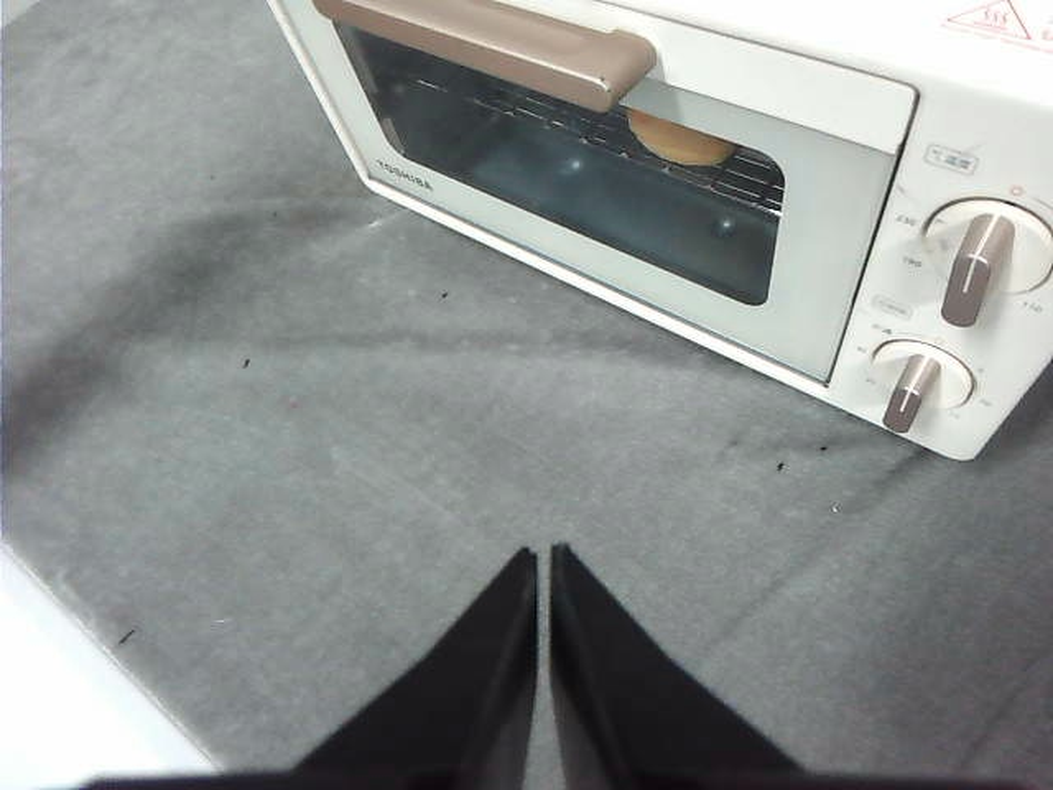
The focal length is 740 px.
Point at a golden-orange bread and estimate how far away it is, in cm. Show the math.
Position in the image: (670, 140)
Endpoints: (630, 127), (725, 159)
Apparent size = √((725 − 630)² + (159 − 127)²) = 100 px
True size ≈ 4.3 cm
Distance from the camera = focal length × true size / apparent size = 740 × 4.3 / 100 = 31.8 cm
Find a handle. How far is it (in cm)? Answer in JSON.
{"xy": [586, 66], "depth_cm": 23.2}
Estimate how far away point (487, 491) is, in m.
0.380
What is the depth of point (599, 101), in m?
0.232
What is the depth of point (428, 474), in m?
0.391
